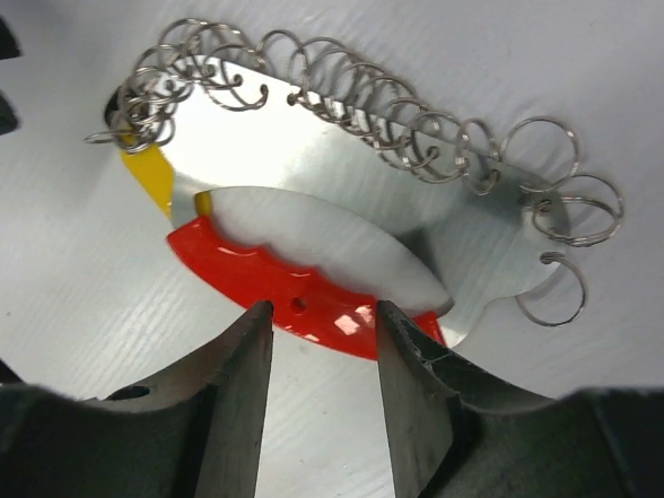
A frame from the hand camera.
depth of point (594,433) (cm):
3.2
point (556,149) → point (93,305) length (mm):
204
